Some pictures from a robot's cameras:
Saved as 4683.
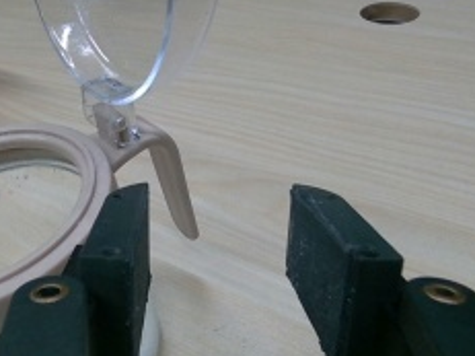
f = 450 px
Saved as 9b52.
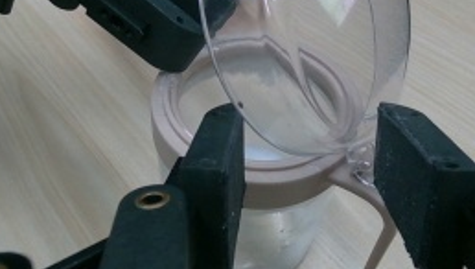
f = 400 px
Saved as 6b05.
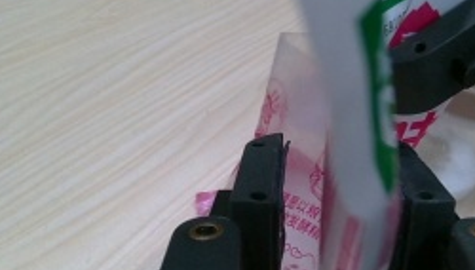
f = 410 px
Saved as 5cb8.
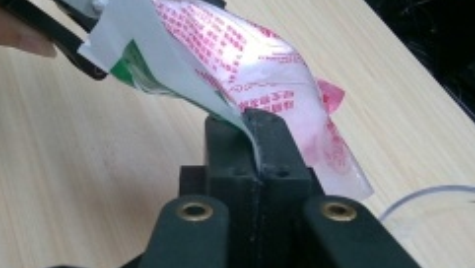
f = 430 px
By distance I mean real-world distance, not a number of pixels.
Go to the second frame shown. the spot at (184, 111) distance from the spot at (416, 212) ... 3.8 inches
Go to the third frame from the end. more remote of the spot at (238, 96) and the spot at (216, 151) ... the spot at (238, 96)
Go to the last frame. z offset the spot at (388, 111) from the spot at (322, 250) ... 16.2 inches
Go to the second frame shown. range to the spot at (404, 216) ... 3.2 inches
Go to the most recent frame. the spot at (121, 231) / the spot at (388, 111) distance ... 12.9 inches
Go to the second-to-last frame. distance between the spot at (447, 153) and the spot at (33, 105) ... 10.9 inches
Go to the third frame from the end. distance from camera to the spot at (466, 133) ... 10.7 inches
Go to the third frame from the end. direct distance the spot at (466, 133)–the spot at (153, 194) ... 10.7 inches
